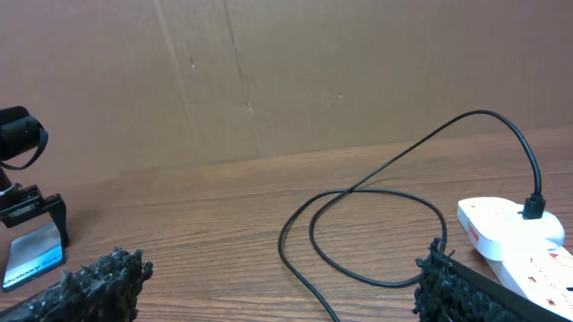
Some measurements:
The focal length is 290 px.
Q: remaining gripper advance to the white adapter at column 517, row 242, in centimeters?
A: roughly 13.5 centimeters
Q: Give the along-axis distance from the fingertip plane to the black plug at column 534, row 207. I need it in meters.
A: roughly 0.151 meters
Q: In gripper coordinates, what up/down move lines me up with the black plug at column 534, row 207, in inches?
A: 3.0 inches down
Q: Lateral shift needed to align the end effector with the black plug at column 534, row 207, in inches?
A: 8.9 inches right
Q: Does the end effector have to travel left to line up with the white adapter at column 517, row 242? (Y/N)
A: N
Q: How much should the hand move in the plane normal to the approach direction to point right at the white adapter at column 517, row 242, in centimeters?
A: 21.1 centimeters right, 10.5 centimeters down
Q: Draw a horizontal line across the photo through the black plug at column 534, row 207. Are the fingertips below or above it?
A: below
